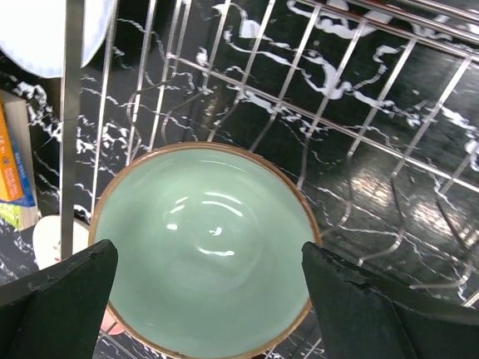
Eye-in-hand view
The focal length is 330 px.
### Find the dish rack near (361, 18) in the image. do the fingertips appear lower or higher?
Lower

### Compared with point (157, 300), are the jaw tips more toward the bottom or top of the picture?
Top

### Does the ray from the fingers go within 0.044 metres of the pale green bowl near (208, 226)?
Yes

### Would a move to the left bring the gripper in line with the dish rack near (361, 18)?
No

